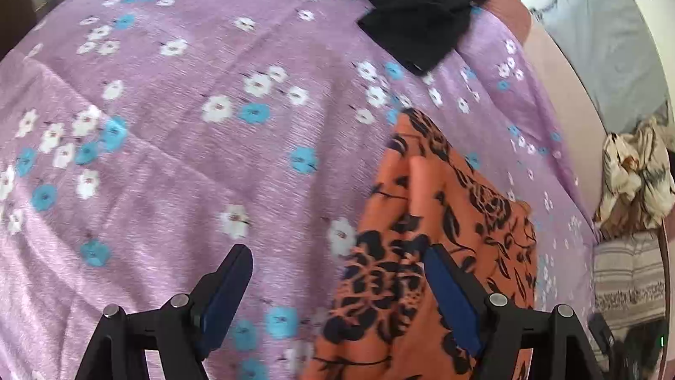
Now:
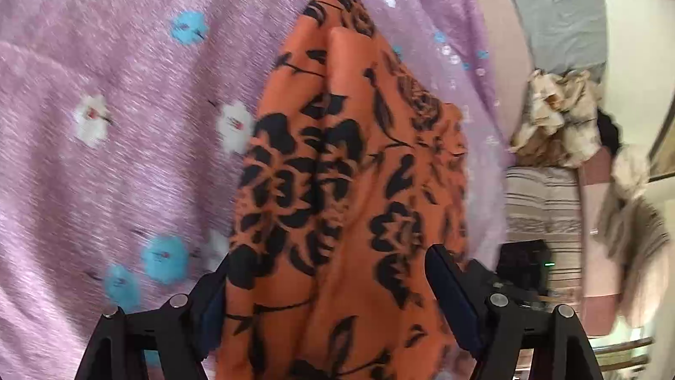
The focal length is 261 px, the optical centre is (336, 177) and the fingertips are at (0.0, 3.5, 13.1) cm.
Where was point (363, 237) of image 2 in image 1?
[433, 317]
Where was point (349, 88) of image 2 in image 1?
[423, 209]
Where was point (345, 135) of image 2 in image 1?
[418, 247]
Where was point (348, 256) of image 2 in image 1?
[419, 331]
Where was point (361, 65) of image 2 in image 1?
[433, 189]
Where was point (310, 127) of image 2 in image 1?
[396, 240]
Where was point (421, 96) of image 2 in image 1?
[491, 200]
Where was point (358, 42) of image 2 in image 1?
[431, 168]
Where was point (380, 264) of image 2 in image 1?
[446, 337]
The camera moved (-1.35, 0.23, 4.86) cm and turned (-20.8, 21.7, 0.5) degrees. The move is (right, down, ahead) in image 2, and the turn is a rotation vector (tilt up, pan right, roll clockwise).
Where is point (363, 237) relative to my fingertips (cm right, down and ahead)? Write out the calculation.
Same point in image 1: (433, 317)
Lens distortion: too large to triangulate
Estimated depth ≈ 11.8 cm
Right of the camera = (x - centre x) × depth / focal length = (363 - 336) × 11.8 / 261 = 1.2 cm
Down from the camera = (y - centre y) × depth / focal length = (237 - 177) × 11.8 / 261 = 2.7 cm
From the fingertips = (right, down, depth) - fingertips = (1.2, 2.7, 11.8) - (0.0, 3.5, 13.1) = (1.2, -0.8, -1.3) cm
Would closing now pinch that exact spot? maybe
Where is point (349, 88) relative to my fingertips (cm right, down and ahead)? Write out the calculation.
Same point in image 1: (423, 209)
Lens distortion: too large to triangulate
Estimated depth ≈ 12.3 cm
Right of the camera ≈ 0.6 cm
Down from the camera ≈ -4.4 cm
From the fingertips = (right, down, depth) - fingertips = (0.6, -4.4, 12.3) - (0.0, 3.5, 13.1) = (0.6, -7.9, -0.8) cm
Would closing now pinch that exact spot? no
